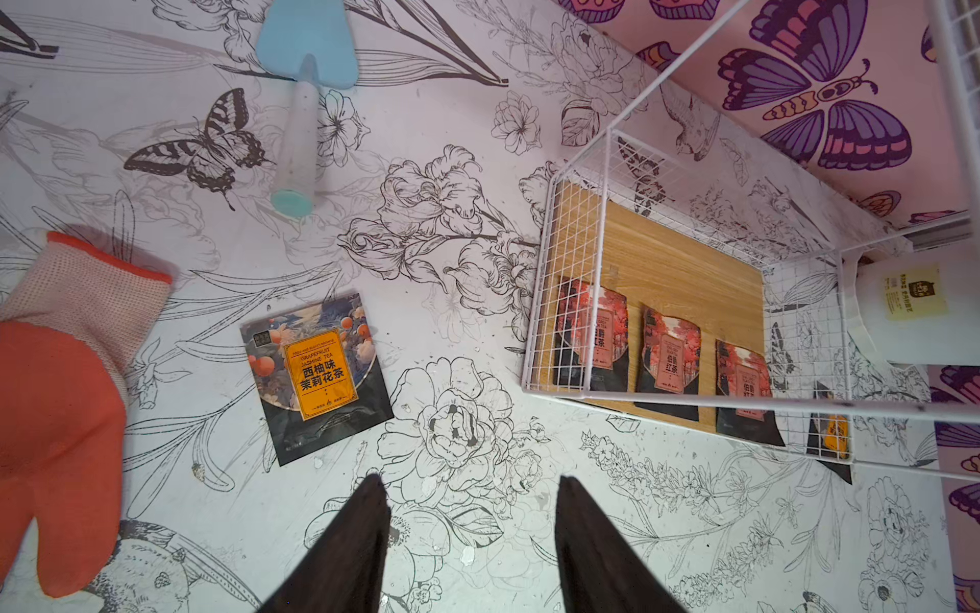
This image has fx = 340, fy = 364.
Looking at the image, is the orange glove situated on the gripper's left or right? left
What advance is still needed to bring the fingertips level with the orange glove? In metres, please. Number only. 0.111
